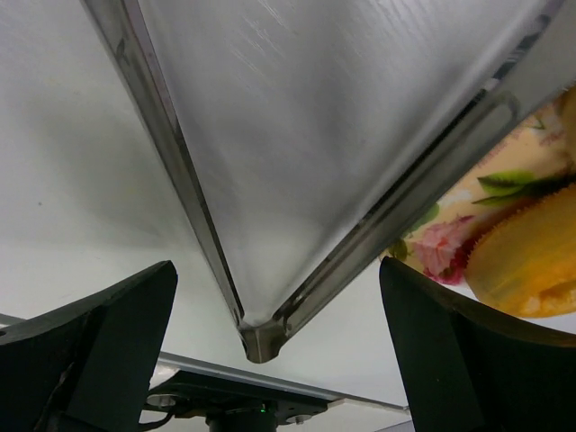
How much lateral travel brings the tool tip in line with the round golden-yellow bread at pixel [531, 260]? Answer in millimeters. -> Right: 99mm.
